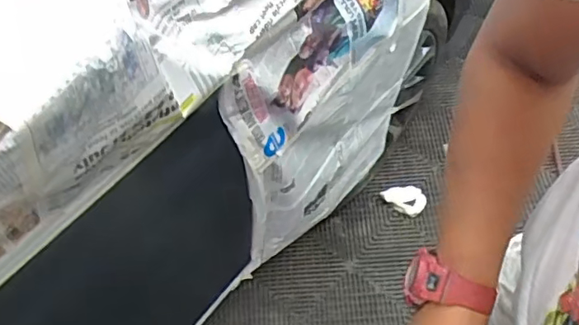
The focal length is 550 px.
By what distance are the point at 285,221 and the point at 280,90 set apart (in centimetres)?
42.8

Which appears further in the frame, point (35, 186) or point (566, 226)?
point (35, 186)

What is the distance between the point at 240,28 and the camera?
2.220 feet

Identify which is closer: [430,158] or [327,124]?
[327,124]

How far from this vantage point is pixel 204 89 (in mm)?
628

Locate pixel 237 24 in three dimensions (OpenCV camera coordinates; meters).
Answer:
(-0.064, -0.170, 0.674)

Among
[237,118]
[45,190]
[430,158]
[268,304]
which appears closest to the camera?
[45,190]

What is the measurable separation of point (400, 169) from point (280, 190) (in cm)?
64.4

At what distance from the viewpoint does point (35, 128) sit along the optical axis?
0.408 m

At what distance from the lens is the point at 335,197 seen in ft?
4.586

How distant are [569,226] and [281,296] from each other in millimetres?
1130

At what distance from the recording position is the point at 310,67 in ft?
2.829

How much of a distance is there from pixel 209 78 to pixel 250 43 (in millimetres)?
90

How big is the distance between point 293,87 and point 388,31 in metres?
0.278

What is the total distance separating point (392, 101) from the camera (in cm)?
137.3

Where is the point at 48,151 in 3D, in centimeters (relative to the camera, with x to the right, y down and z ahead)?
(-19.8, -0.9, 44.7)

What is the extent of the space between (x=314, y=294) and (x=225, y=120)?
816 millimetres

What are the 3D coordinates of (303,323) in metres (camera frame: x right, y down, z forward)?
(0.038, 0.420, 1.423)

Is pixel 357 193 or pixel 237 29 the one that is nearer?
pixel 237 29

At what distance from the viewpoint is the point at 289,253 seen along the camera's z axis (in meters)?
1.507

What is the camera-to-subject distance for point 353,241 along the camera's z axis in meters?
1.539

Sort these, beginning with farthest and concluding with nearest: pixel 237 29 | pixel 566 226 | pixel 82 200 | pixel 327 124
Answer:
1. pixel 327 124
2. pixel 237 29
3. pixel 82 200
4. pixel 566 226

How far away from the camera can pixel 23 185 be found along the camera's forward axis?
0.450 m
